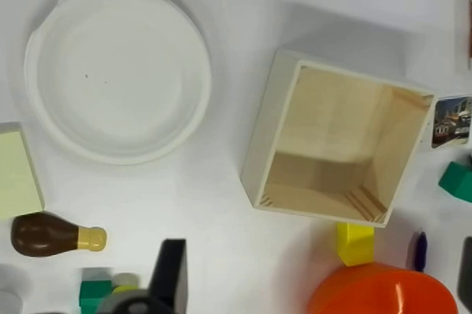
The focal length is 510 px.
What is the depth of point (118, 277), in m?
0.518
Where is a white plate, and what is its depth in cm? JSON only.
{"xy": [116, 52], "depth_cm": 42.6}
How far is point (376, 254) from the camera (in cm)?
56.8
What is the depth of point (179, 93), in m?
0.451
